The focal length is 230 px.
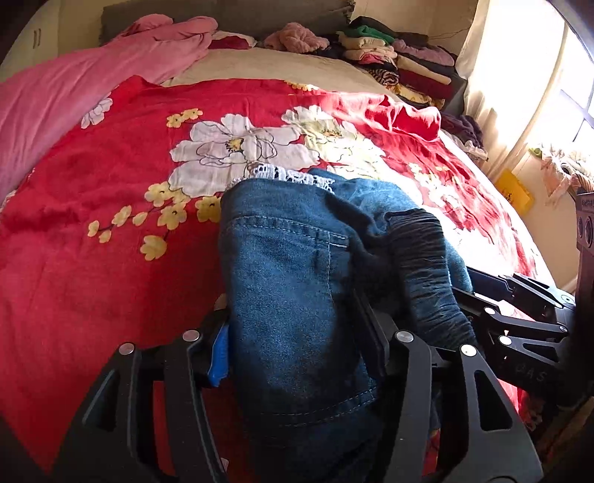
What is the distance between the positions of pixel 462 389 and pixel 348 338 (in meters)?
0.06

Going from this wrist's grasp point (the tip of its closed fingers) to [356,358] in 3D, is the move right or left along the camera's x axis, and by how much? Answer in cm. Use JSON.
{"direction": "right", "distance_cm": 2.9}

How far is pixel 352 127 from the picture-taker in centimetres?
34.4

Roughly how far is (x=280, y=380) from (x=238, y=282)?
4.7 centimetres

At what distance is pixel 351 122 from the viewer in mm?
355

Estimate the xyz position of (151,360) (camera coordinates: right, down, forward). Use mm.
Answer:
(-54, 46, 63)

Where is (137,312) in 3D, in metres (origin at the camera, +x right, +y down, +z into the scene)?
(-0.104, 0.049, 0.118)

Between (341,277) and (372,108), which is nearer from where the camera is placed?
(341,277)

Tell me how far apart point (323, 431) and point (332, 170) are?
22.4cm

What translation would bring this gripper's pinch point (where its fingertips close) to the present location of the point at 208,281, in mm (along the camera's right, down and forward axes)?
(-58, -6, 12)

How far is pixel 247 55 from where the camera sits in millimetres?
851

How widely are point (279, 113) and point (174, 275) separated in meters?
0.27

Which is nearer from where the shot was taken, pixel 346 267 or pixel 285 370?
pixel 285 370

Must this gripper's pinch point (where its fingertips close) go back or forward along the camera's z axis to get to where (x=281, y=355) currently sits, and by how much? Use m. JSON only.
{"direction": "back", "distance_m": 0.044}

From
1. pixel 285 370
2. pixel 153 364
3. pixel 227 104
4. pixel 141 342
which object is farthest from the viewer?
pixel 227 104

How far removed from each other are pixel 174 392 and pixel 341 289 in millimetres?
93

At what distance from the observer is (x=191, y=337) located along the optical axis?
74 mm

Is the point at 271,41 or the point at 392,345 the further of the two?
the point at 271,41

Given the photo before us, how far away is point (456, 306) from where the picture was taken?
0.10m

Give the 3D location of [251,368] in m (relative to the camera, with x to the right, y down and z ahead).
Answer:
(-0.018, 0.054, 0.082)

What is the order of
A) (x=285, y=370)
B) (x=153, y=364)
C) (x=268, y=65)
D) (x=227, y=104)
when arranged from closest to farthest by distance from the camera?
(x=153, y=364) → (x=285, y=370) → (x=227, y=104) → (x=268, y=65)

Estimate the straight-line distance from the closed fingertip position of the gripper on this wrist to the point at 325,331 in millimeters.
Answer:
36

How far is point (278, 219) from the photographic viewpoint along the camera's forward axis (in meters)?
0.13

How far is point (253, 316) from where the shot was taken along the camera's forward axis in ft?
0.31

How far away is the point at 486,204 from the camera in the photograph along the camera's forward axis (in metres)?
0.28

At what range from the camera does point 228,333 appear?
0.09 m

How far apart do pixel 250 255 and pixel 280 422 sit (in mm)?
79
